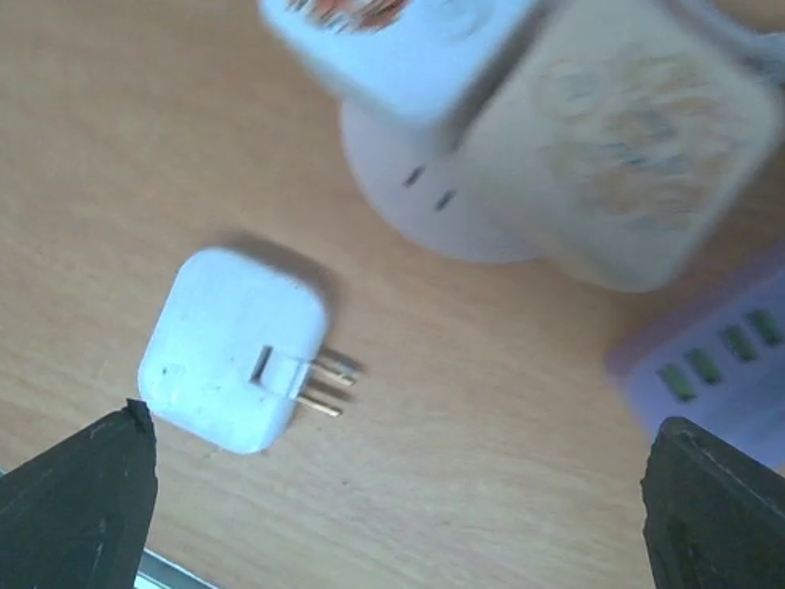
- Based on the image, should the gripper go right or left to line up with the white charger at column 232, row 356?
- left
- Along the gripper's pointing axis, does a displacement of 200 mm leave the fingertips short of the plane level with the white charger? Answer yes or no.
- no
